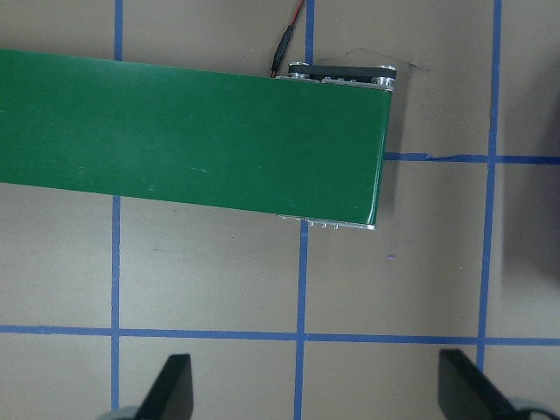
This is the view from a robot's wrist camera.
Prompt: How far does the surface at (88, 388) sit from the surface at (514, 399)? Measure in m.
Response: 0.573 m.

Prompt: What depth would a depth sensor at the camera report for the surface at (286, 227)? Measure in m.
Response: 0.528 m.

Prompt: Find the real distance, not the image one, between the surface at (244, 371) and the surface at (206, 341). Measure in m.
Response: 0.064 m.

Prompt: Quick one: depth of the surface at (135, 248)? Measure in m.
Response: 0.529 m.

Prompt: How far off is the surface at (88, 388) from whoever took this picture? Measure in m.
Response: 0.541 m.

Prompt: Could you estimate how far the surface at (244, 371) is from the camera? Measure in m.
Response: 0.540 m.

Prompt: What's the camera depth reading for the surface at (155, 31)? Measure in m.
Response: 0.514 m.

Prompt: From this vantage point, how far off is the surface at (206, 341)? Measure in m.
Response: 0.537 m.

